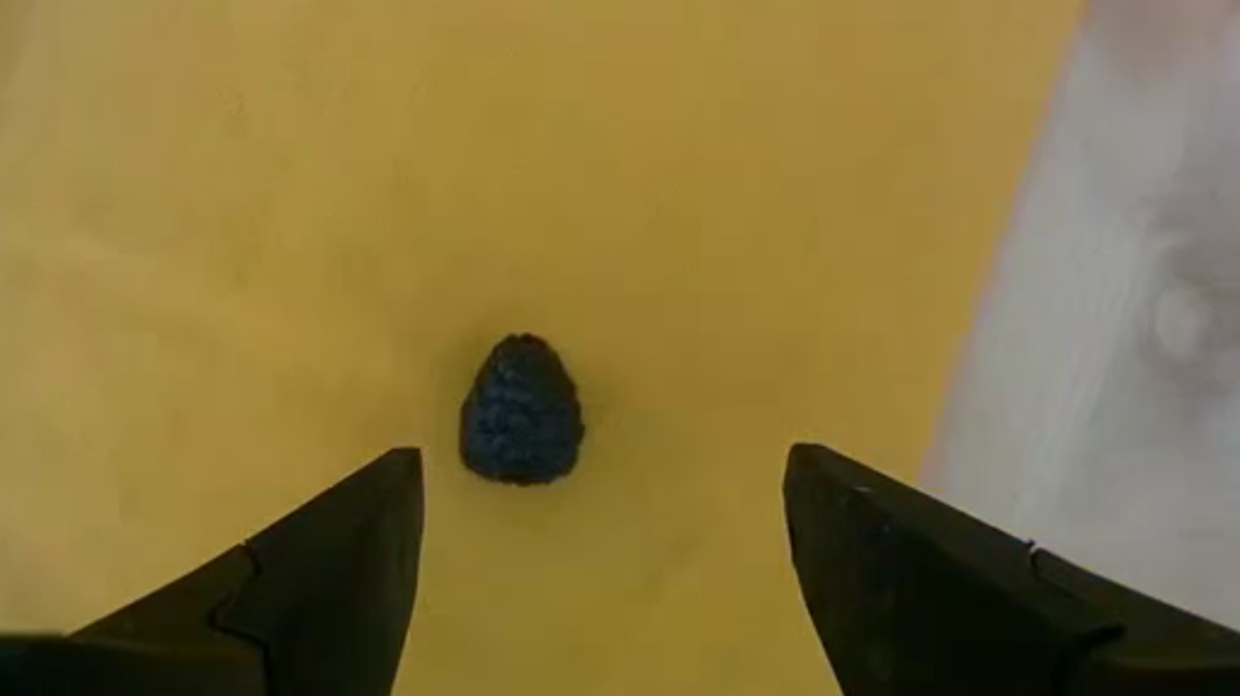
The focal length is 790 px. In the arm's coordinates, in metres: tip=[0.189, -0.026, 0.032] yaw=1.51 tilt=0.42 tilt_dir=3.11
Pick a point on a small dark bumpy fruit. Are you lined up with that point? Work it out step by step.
Small dark bumpy fruit: pixel (520, 430)
Spot straight below the gripper: (573, 467)
Error right in the image ≈ -0.009 m
Error up in the image ≈ 0.006 m
Image right, in the arm's axes = (cos(yaw), sin(yaw)) = (cos(1.51), sin(1.51)) = (0.061, 0.998)
Image up, in the arm's axes = (-sin(yaw), cos(yaw)) = (-0.998, 0.061)
Move = error right * image right + error up * image up = -0.009 * (0.061, 0.998) + 0.006 * (-0.998, 0.061) = (-0.007, -0.009) m
New position = tip + move = (0.189, -0.026) + (-0.007, -0.009) = (0.182, -0.035) m
Length of the move = sqrt((-0.007)^2 + (-0.009)^2) = 0.011 m
Lined up (within 0.02 m)? 0.011 < 0.02, so yes
